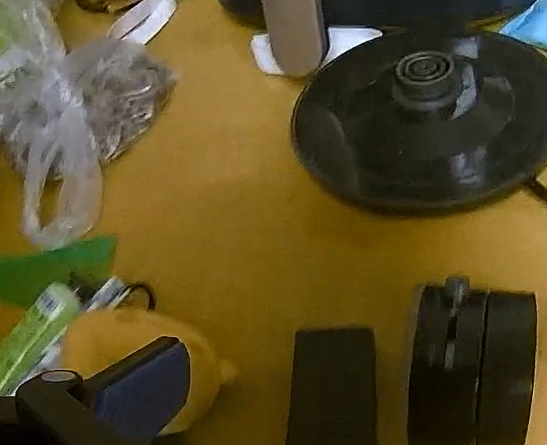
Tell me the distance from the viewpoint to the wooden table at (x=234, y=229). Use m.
Somewhere near 0.300 meters.
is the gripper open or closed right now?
it looks open, with a wide gap between the parts at the bottom edge.
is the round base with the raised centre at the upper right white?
no, the round base at the upper right is black.
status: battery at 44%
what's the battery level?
the battery is at 44%.
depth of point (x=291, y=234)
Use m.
The depth is 0.289 meters.
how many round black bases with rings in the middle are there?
just one
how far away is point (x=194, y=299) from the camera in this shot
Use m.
0.278 meters from the camera.
